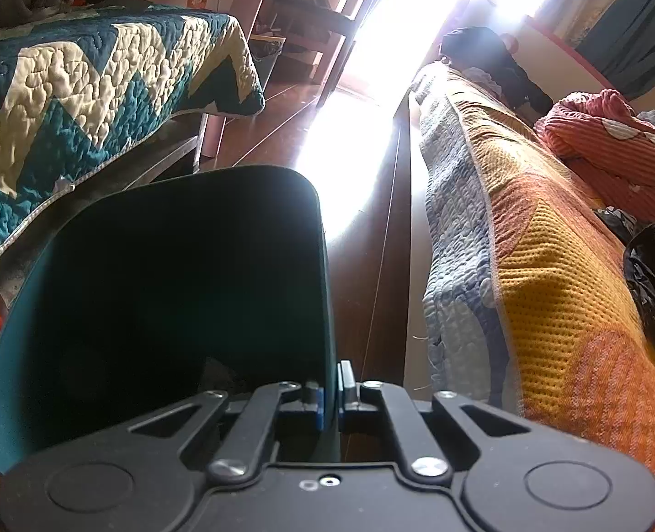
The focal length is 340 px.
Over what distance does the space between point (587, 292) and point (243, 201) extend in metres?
0.225

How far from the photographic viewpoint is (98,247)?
0.203 m

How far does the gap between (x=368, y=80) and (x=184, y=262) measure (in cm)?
164.4

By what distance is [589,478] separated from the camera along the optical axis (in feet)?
0.132

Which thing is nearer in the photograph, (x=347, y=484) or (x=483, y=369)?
(x=347, y=484)

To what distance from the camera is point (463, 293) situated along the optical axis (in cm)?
26.4

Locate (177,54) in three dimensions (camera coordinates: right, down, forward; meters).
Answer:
(-0.218, -0.314, 0.393)

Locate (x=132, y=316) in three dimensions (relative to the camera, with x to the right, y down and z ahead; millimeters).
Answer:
(-151, 37, 231)

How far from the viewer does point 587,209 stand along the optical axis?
0.289 m

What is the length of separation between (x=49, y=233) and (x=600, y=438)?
1.827ft

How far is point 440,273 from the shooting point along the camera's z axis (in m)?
0.327

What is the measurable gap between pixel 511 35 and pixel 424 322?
1.606 meters

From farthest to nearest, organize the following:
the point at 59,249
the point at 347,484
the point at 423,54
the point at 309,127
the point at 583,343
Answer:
1. the point at 423,54
2. the point at 309,127
3. the point at 59,249
4. the point at 583,343
5. the point at 347,484

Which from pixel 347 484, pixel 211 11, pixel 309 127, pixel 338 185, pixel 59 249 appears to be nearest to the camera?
pixel 347 484

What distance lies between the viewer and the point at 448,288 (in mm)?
286

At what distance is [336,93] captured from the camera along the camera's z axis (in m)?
1.551

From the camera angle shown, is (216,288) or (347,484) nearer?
(347,484)

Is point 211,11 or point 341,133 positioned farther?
point 341,133

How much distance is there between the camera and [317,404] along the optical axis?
9.5cm

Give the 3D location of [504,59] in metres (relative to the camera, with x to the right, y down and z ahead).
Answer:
(0.708, -0.855, 1.058)

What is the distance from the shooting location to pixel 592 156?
451 mm

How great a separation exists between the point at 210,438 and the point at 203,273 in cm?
16.7

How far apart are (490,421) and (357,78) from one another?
1775 mm
